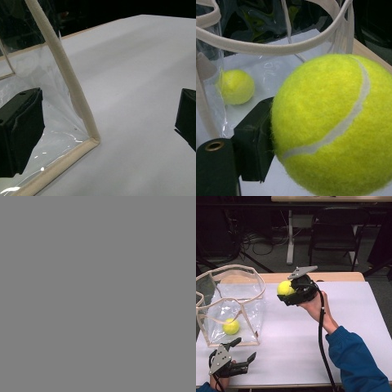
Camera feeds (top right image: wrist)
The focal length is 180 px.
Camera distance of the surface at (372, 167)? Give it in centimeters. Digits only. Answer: 5.9
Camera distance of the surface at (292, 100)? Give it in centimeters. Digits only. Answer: 7.0
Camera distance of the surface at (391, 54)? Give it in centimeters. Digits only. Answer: 143.1
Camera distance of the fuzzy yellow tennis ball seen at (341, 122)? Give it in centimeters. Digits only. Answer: 5.9
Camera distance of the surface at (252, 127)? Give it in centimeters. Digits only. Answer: 7.1
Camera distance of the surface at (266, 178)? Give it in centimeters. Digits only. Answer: 28.3
